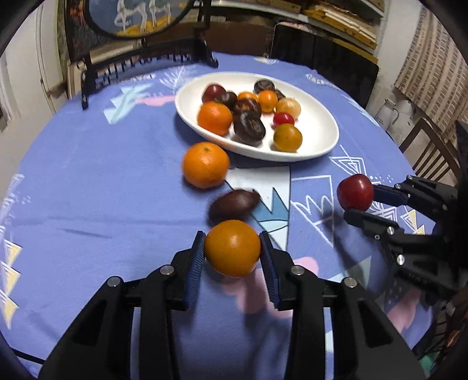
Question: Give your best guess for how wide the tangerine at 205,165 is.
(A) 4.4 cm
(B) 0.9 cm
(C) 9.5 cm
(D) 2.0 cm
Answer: A

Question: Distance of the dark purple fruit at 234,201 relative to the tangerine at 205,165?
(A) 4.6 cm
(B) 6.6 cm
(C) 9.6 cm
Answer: A

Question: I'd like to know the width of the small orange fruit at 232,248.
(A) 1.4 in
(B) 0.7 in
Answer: A

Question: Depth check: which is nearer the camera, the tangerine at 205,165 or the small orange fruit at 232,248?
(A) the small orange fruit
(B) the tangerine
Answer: A

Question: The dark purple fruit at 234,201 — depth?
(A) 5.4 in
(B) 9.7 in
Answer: A

